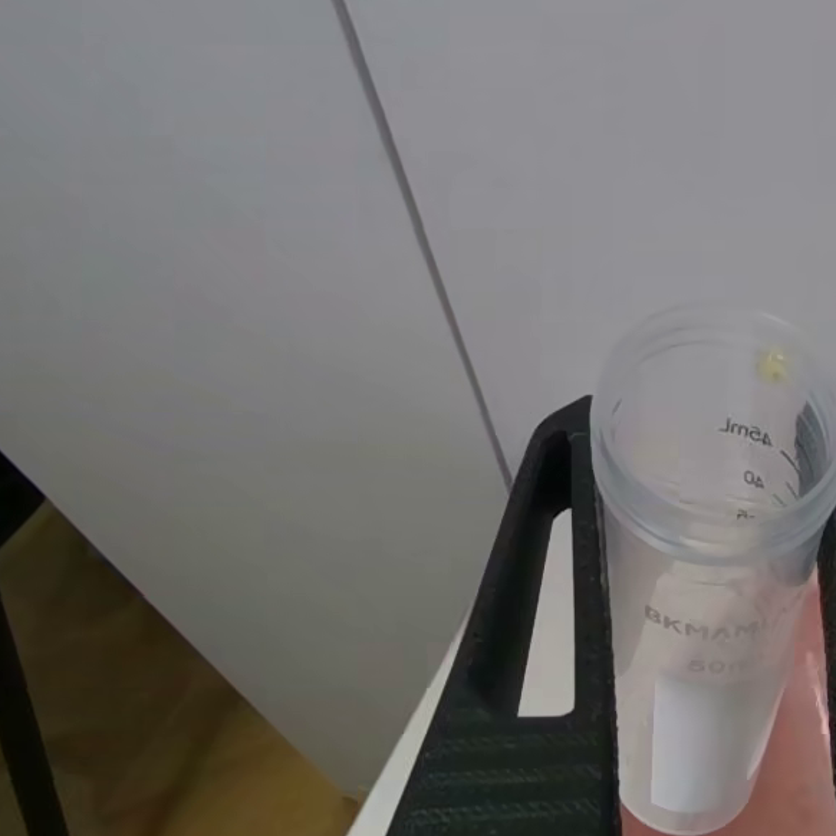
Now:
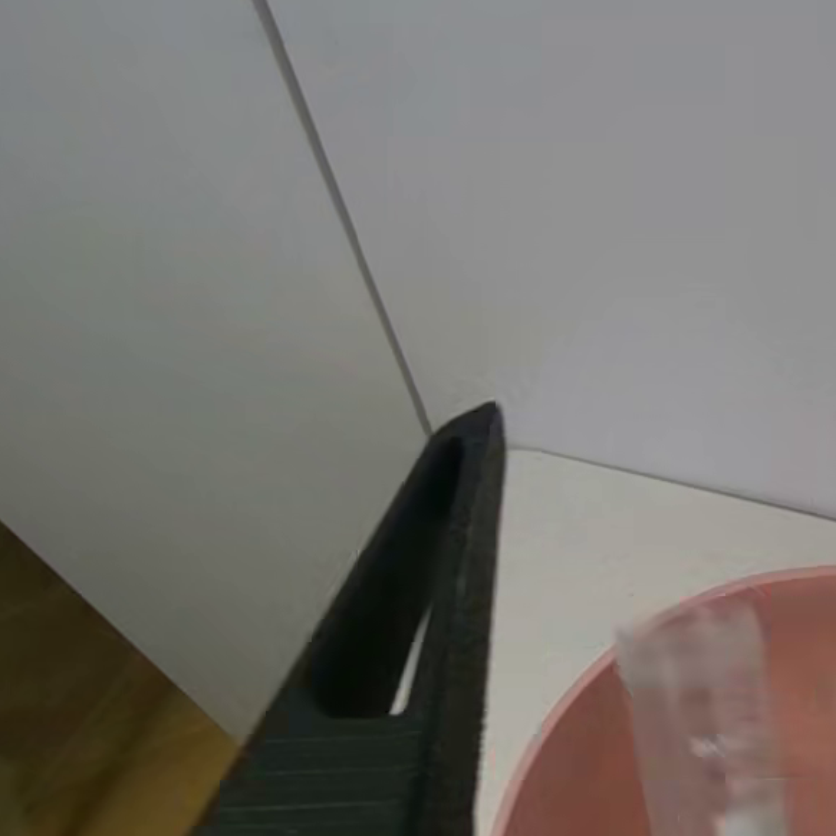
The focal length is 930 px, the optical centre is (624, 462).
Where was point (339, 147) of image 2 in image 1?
[445, 250]
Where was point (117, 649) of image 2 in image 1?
[180, 670]
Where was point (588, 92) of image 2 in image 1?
[648, 214]
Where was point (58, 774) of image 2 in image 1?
[130, 788]
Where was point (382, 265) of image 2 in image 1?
[474, 338]
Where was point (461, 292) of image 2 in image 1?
[539, 359]
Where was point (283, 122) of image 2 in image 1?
[400, 232]
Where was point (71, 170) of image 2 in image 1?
[215, 264]
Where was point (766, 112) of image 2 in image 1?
[787, 230]
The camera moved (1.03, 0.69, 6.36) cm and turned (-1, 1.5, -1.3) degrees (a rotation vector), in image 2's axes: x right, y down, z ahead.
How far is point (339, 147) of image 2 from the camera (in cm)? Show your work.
In image 1: (445, 250)
Lens distortion: small
Without the rotation = (445, 250) rotated by (1, -1.5, 1.3) degrees = (424, 227)
Shift in x = 424 − 339 = 85 px
Pixels from centre = 424 − 624 = -200 px
Depth = (focal length × move right − pixels from centre × move ahead) / shift = (930 × 1.03 − (-200) × 6.36) / 85 = (957.9 − (-1272)) / 85 = 2229.9 / 85 = 26.2 cm
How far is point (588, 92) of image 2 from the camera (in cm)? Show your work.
In image 1: (648, 214)
Lens distortion: small
Without the rotation = (648, 214) rotated by (1, -1.5, 1.3) degrees = (630, 197)
Shift in y = 197 − 92 = 105 px
Pixels from centre = 197 − 462 = -265 px
Depth = (focal length × move down − pixels from centre × move ahead) / shift = (930 × 0.69 − (-265) × 6.36) / 105 = (641.7 − (-1685.4)) / 105 = 2327.1 / 105 = 22.2 cm
